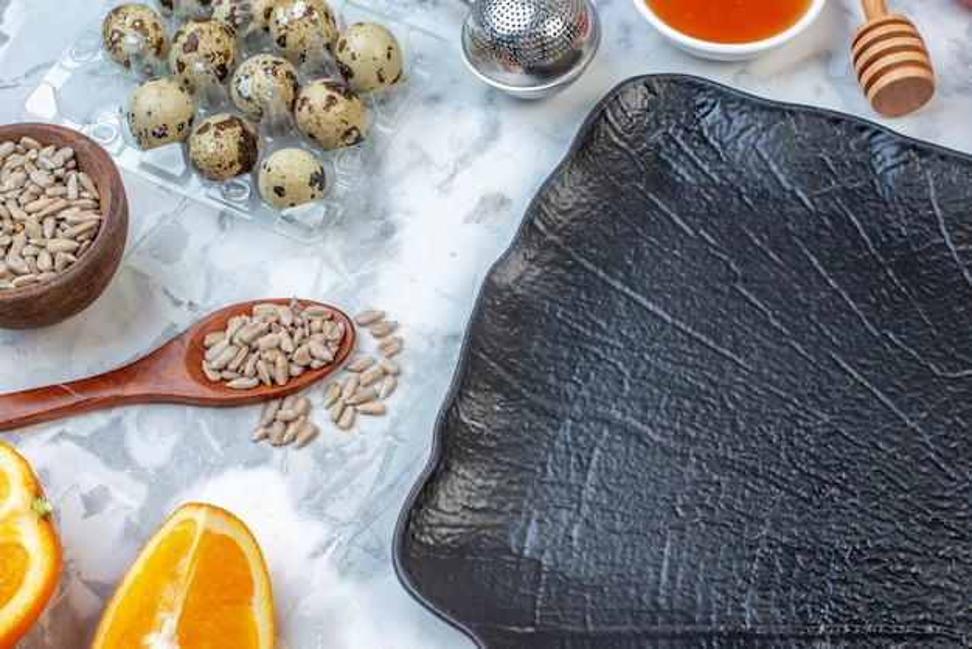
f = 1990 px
- What's the distance to the speckled quail egg near (224, 146) from the camera position?
- 780 mm
- Looking at the picture, what's the actual width of the speckled quail egg near (224, 146)?
- 25 mm
